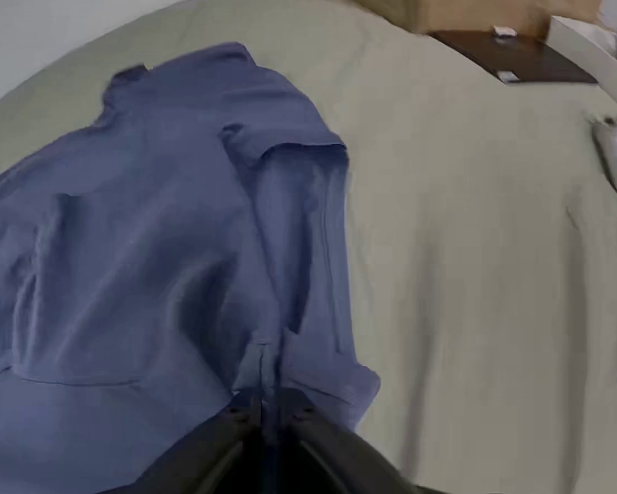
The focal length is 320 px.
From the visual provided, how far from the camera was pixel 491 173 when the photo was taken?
0.235m

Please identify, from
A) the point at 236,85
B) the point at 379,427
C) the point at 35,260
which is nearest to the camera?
the point at 379,427

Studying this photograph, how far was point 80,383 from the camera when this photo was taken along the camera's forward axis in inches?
6.12

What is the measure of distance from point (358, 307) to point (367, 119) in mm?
181

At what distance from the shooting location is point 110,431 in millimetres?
143

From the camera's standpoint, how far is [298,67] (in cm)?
33.9

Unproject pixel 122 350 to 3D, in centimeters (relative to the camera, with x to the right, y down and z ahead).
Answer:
(-11.5, 6.4, 16.6)

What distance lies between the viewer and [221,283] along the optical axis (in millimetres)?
182

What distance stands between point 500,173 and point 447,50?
243 mm

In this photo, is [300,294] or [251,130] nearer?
[300,294]

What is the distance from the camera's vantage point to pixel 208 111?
0.866 ft

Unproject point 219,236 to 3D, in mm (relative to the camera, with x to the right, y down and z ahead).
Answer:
(-58, -7, 199)

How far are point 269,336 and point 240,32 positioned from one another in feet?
1.601

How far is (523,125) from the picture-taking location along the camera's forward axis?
10.62 inches

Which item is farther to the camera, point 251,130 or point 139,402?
point 251,130

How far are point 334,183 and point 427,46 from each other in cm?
31.1

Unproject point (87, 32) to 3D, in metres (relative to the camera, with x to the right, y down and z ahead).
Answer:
(-0.600, -0.632, 0.609)

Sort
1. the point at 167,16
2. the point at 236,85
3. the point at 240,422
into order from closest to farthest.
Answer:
the point at 240,422 < the point at 236,85 < the point at 167,16

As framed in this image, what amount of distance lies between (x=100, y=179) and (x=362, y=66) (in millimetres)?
309

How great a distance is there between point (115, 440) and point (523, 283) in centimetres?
28.1

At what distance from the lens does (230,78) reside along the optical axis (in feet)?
0.938

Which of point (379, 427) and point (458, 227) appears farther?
point (458, 227)

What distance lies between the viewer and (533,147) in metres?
0.252
